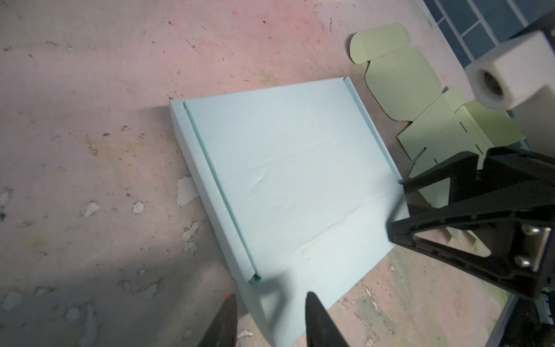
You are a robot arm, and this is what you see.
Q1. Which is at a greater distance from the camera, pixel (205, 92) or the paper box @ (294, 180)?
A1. pixel (205, 92)

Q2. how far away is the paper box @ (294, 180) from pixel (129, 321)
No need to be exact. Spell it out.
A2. one hundred twenty millimetres

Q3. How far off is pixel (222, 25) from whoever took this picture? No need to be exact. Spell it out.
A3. one hundred ninety-six millimetres

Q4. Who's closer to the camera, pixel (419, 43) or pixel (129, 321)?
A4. pixel (129, 321)

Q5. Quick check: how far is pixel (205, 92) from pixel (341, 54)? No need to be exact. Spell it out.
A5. two hundred three millimetres

